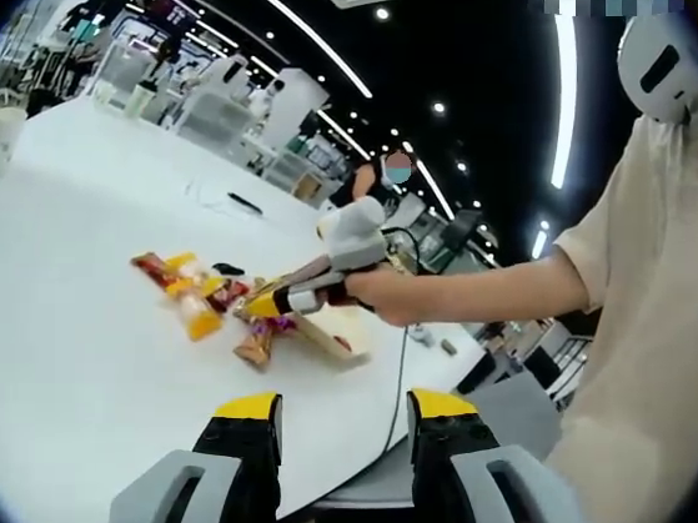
Q: how much further is the spot at (527, 190) than the spot at (427, 326) from the cam
a: 4.94 meters
b: 2.37 meters
A: b
Q: Hey, which is nearer the camera, the spot at (433, 105) or the spot at (350, 285)?
a: the spot at (433, 105)
b: the spot at (350, 285)
A: b
Q: Give me the range from the camera to the spot at (310, 345).
a: 0.15 meters
b: 0.64 meters
c: 0.24 meters
d: 0.39 meters
A: d
Q: Say the depth of the spot at (261, 152).
a: 3.04 meters
b: 4.48 meters
A: a
